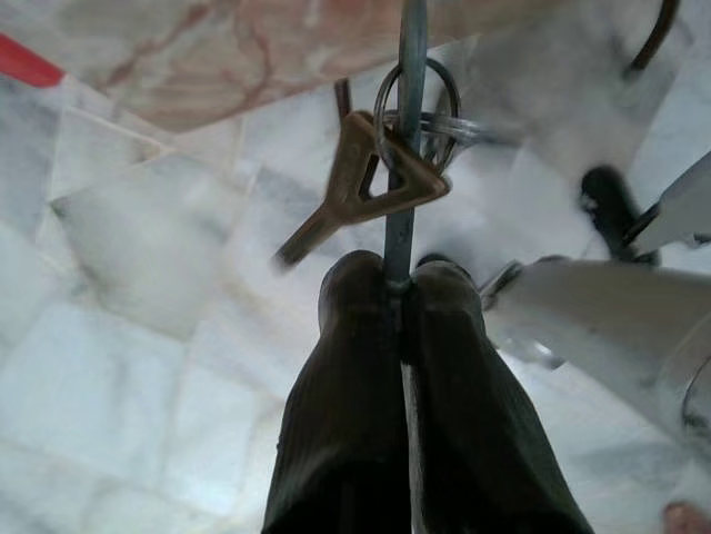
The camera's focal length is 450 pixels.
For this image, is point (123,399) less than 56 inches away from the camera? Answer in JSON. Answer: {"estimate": true}
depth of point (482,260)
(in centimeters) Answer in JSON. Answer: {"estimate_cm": 75.3}
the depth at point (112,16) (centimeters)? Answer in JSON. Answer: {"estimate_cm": 30.1}
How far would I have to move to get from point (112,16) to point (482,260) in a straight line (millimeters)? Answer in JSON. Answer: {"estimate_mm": 605}
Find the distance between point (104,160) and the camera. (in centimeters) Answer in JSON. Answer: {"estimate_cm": 77.5}
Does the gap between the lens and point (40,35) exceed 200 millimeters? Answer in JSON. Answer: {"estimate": true}
